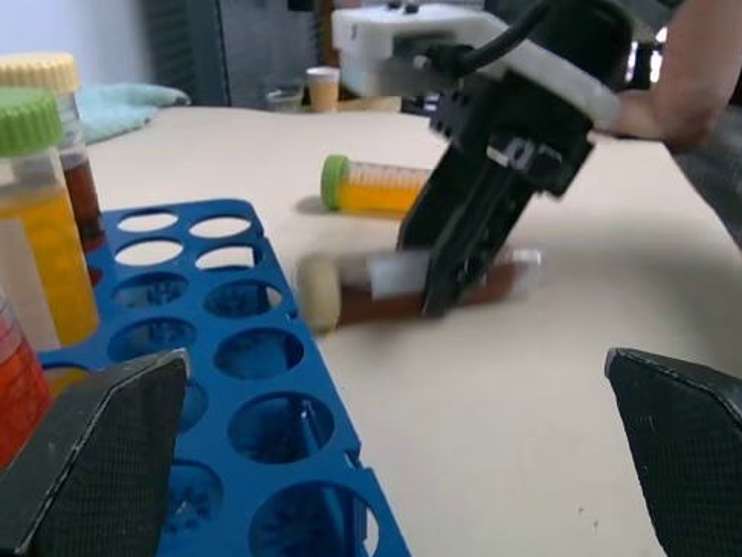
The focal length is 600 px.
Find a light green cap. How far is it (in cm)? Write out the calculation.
Position in the image: (336, 164)
Endpoints: (328, 209), (337, 156)
Span in pixels = √((337 - 328)² + (209 - 156)²) = 54 px
Real span ≈ 3.6 cm
Distance = focal length × real span / span in pixels = 600 × 3.6 / 54 = 40.0 cm
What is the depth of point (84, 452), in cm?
6.6
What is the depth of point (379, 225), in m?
0.38
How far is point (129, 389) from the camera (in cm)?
7.9
